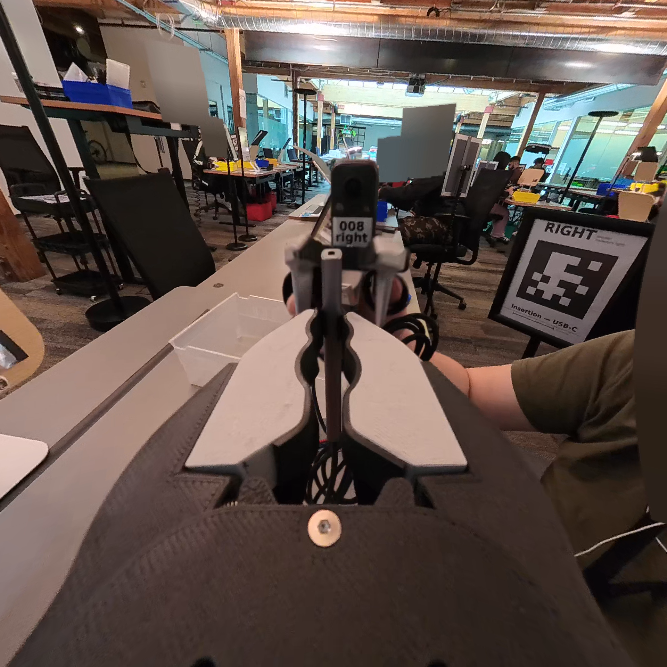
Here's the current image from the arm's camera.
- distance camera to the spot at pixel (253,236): 12.4 feet
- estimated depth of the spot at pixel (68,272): 8.3 feet
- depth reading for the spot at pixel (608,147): 16.1 feet
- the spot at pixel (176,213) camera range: 3.6 feet
